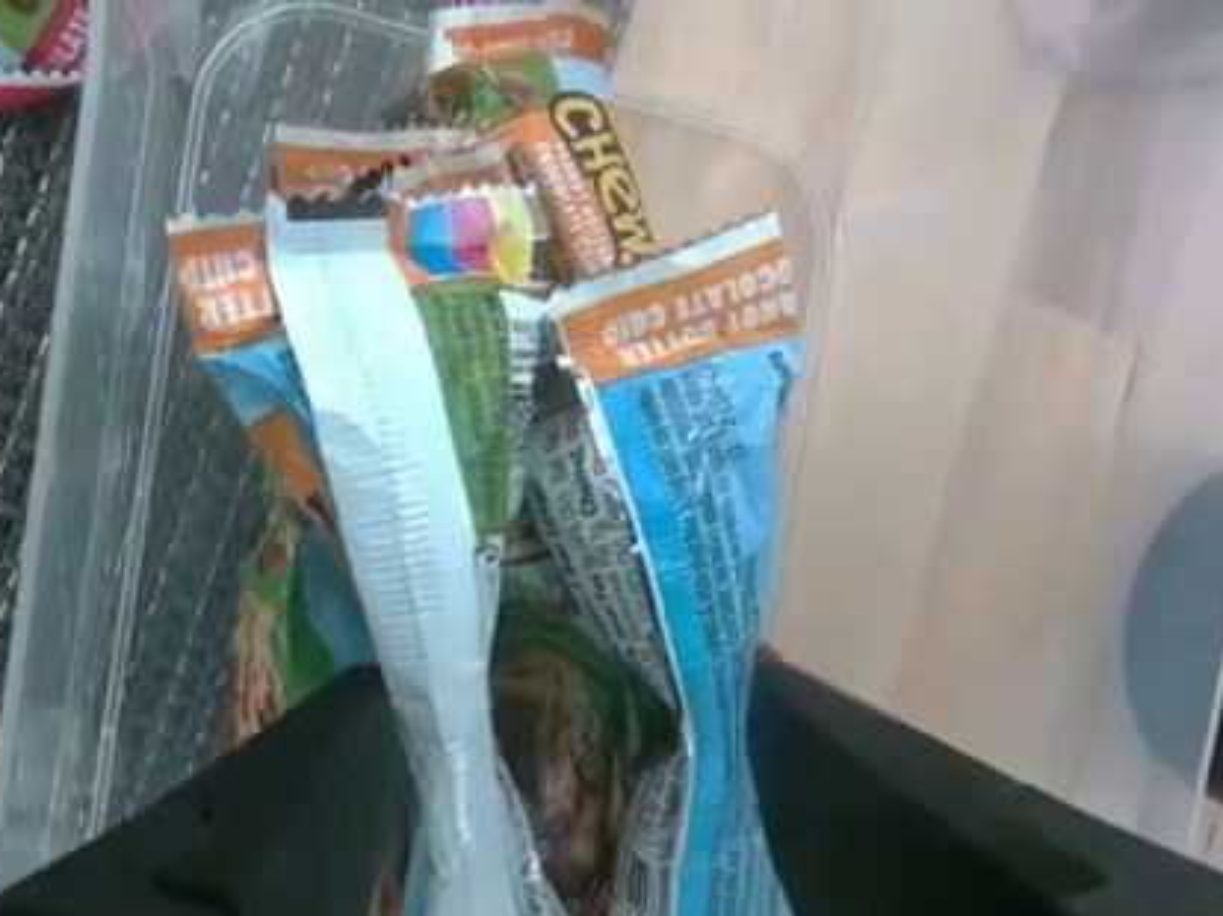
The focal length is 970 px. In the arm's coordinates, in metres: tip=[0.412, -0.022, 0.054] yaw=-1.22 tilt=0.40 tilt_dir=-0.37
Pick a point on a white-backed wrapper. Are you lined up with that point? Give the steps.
White-backed wrapper: pixel (415, 619)
Going straight down, the gripper lands at: (510, 660)
Gap right in the image ≈ -0.020 m
Gap up in the image ≈ 0.010 m
Image right, in the arm's axes = (cos(yaw), sin(yaw)) = (cos(-1.22), sin(-1.22)) = (0.344, -0.939)
Image up, in the arm's axes = (-sin(yaw), cos(yaw)) = (0.939, 0.344)
Move = gap right × image right + gap up × image up = -0.020 × (0.344, -0.939) + 0.010 × (0.939, 0.344) = (0.003, 0.022) m
New position = tip + move = (0.412, -0.022) + (0.003, 0.022) = (0.415, 0.000) m
Distance to move = √(0.003² + 0.022²) = 0.022 m
Lined up (within 0.02 m)? 0.022 ≥ 0.02, so no
